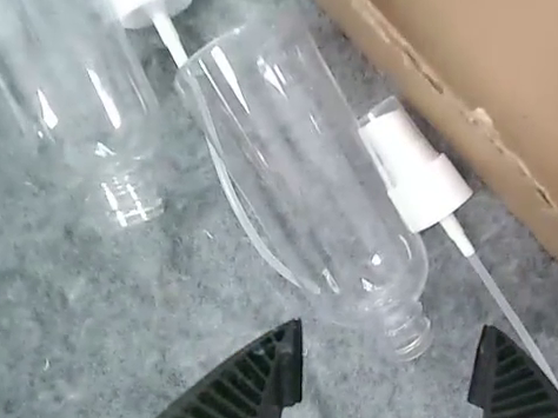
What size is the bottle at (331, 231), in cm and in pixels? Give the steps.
True size ≈ 13.1 cm
Opposite edges: (226, 34), (399, 357)
Size in pixels = √((399 − 226)² + (357 − 34)²) = 366 px
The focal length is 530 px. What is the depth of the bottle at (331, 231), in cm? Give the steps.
Distance from the camera = focal length × true size / size in pixels = 530 × 13.1 / 366 = 19.0 cm
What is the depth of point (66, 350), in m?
0.191
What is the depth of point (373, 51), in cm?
17.1
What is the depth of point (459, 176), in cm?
18.3
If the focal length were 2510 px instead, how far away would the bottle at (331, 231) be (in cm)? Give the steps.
Distance from the camera = focal length × true size / size in pixels = 2510 × 13.1 / 366 = 89.8 cm
